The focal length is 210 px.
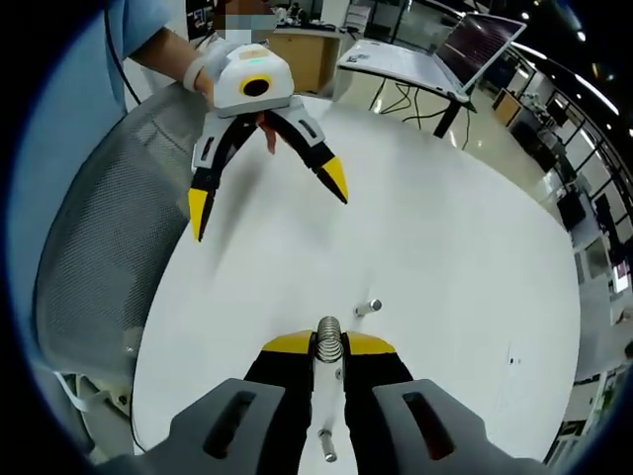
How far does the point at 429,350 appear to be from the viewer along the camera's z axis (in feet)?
0.731

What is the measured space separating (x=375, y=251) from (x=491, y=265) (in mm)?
234

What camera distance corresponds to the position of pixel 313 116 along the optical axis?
0.392 m

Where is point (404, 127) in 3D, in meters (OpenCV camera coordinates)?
(0.188, -0.273, 0.421)

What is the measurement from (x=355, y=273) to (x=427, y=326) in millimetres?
123

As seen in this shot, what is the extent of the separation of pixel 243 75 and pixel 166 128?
0.616 ft

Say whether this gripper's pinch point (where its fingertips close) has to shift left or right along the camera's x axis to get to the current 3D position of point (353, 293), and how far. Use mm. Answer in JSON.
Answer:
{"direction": "right", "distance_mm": 31}

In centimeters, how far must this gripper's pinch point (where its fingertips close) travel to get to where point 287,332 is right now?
11.2

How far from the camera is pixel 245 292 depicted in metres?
0.232

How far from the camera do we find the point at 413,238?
290 millimetres

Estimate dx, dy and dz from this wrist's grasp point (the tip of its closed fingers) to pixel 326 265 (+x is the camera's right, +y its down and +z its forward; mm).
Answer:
(-2, -32, 133)

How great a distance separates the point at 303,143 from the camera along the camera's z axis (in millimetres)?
202

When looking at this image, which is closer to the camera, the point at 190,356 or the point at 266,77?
the point at 266,77

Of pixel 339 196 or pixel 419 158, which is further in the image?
pixel 419 158

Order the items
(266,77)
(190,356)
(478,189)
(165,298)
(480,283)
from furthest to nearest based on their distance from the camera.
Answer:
(478,189)
(480,283)
(165,298)
(190,356)
(266,77)

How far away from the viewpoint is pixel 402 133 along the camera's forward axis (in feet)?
1.336

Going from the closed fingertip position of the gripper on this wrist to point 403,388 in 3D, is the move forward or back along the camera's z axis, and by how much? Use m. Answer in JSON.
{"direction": "back", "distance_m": 0.072}

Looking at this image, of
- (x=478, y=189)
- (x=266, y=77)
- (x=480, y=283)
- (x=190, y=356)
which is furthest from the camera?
(x=478, y=189)

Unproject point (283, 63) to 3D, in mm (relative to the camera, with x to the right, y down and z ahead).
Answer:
(-35, -149, 126)

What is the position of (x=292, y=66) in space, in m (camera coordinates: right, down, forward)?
(-0.301, -1.613, 1.419)

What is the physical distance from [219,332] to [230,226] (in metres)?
0.139

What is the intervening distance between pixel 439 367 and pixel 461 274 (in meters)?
0.145

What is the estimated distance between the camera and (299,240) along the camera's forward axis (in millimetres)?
267

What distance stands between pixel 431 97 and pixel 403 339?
3202mm

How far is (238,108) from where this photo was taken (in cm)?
15.7

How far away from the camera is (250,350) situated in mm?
204

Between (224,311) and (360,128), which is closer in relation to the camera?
(224,311)
